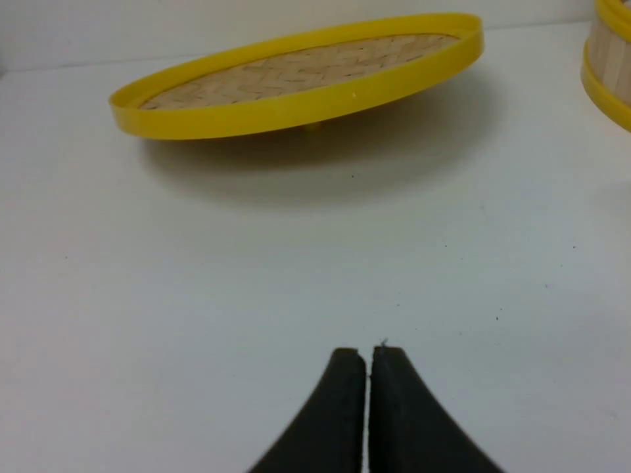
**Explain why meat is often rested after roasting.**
Resting lets the juices settle back into the meat so fewer run out when it is cut.

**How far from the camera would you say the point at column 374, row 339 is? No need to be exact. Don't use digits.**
Twenty-eight centimetres

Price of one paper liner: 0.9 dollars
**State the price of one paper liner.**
One paper liner costs 0.9 dollars.

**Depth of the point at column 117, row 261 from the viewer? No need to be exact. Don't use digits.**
Thirty-four centimetres

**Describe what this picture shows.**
A round woven piece with a yellow rim rests tilted on a white surface, with part of another yellow-edged item at the right and dark gripper fingers at the bottom.

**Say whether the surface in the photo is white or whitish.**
Yes, the surface is whitish.

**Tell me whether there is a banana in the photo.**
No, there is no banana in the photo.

